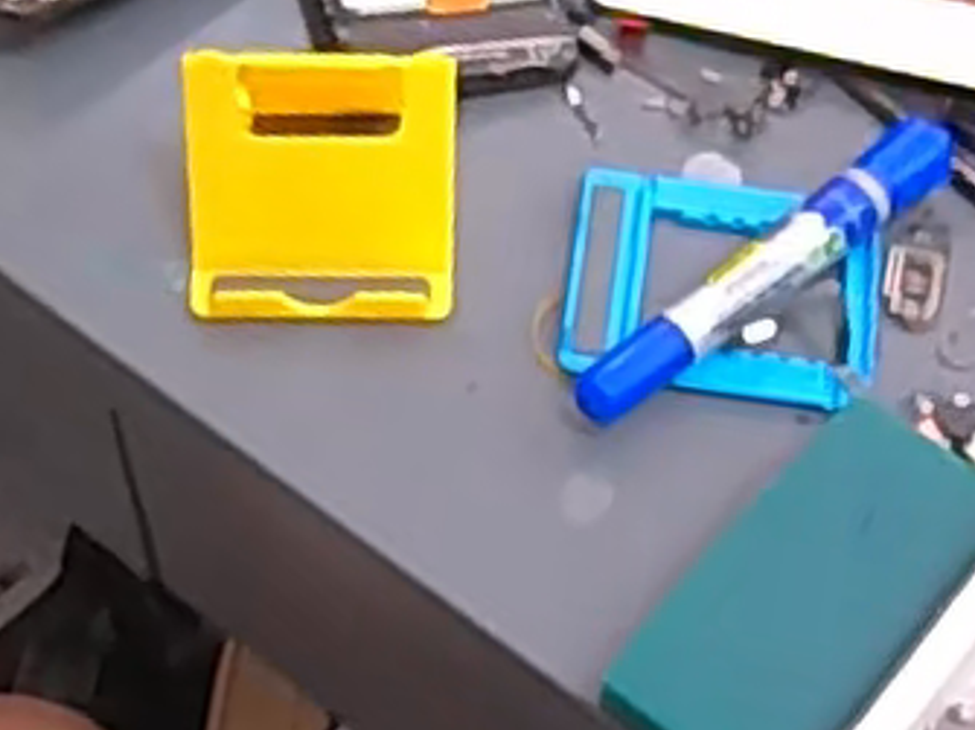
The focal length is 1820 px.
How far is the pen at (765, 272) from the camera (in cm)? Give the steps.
Edge pixels: (585, 419), (949, 132)
Physical size across the view ≈ 12.4 cm
Size in pixels = sqrt((949 - 585)^2 + (419 - 132)^2) = 464 px
Distance from the camera = focal length * physical size / size in pixels = 1820 * 12.4 / 464 = 48.6 cm
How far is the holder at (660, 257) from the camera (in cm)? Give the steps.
Edge pixels: (564, 271), (882, 312)
Physical size across the view ≈ 8.7 cm
Size in pixels = sqrt((882 - 564)^2 + (312 - 271)^2) = 321 px
Distance from the camera = focal length * physical size / size in pixels = 1820 * 8.7 / 321 = 49.3 cm
